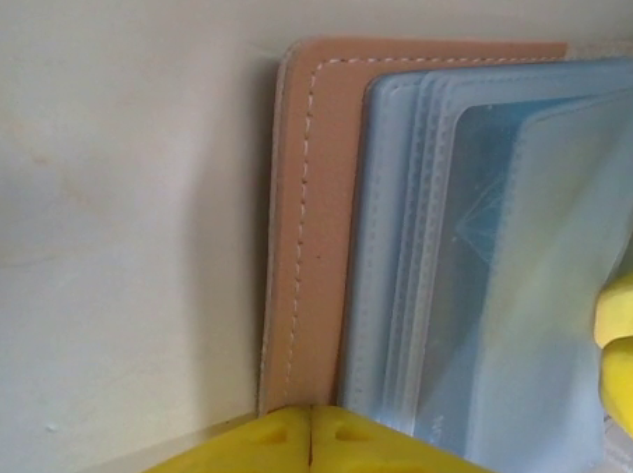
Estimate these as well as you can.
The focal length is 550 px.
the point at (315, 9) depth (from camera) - 7.1cm
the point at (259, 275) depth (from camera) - 8.0cm
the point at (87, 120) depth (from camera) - 5.9cm
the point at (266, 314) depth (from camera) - 8.0cm
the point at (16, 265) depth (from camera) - 6.0cm
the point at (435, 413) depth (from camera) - 10.9cm
